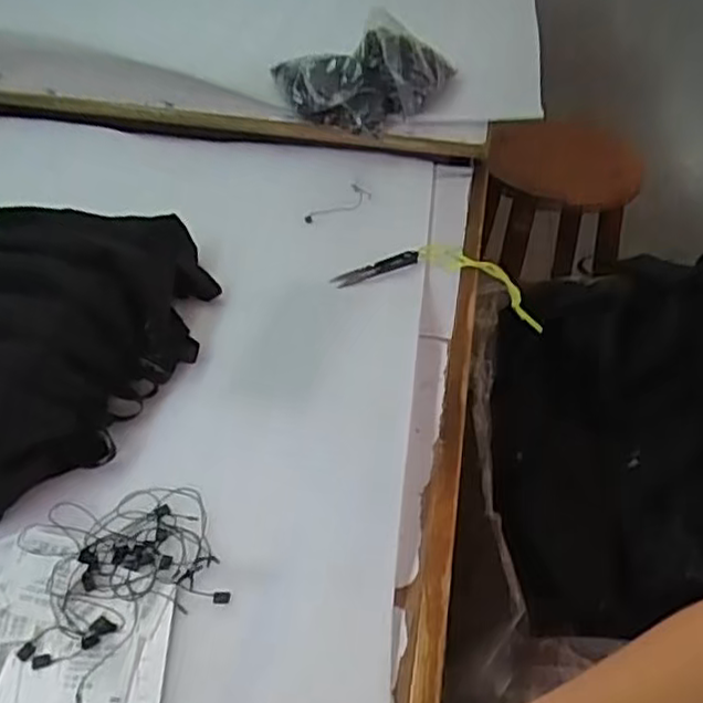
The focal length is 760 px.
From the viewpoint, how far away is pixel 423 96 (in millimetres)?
940

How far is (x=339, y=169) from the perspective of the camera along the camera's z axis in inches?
34.24

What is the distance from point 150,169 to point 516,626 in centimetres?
58.8

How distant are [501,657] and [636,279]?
593 mm

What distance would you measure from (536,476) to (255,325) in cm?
41.5

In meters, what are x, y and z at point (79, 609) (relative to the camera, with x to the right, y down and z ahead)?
(-0.167, 0.158, 0.465)

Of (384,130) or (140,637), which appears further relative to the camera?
(384,130)

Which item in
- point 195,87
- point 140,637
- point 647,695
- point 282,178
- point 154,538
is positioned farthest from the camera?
point 195,87

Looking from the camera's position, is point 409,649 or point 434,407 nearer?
point 409,649

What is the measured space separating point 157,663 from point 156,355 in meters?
0.259

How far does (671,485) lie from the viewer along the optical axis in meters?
0.904

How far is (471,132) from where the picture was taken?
0.957m

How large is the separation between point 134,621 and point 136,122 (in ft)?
2.138

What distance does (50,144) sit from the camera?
2.824 feet

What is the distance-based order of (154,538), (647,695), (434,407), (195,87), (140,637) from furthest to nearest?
(195,87), (434,407), (154,538), (140,637), (647,695)

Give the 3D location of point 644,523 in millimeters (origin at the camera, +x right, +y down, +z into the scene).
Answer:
(351, 206, 903)

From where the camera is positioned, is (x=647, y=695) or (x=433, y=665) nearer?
(x=647, y=695)

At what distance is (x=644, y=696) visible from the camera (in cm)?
33.3

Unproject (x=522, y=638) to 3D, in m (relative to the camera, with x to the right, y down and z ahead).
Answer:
(0.152, 0.255, 0.673)

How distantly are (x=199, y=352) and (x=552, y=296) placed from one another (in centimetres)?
53.4

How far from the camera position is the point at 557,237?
1359 mm

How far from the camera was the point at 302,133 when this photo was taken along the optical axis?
3.030ft

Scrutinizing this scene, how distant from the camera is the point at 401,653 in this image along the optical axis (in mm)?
465
